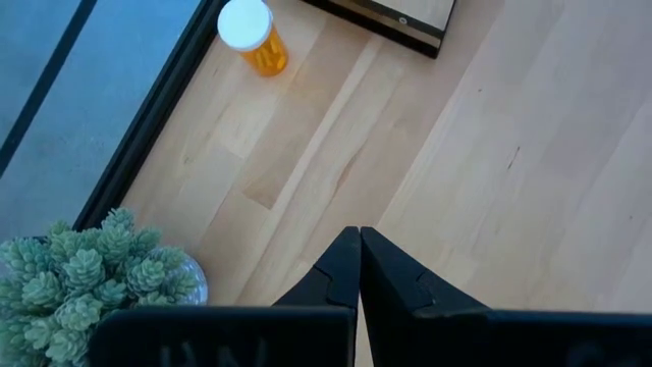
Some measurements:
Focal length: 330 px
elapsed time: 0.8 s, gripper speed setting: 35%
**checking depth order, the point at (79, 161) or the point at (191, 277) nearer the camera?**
point at (191, 277)

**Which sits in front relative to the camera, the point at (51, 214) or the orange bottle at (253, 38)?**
orange bottle at (253, 38)

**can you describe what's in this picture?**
a black gripper is over a light wooden surface with an orange, white-capped pill bottle, a green succulent plant and a dark-edged object at the top.

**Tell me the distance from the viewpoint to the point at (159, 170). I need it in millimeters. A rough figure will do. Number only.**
341

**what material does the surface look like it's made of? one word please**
wood

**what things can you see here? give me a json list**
["orange pill bottle with white lid", "succulent plant", "black gripper", "dark-edged box-like object", "wooden surface", "black-framed glass panel"]

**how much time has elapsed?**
0.8 s

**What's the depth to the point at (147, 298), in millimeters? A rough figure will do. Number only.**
223

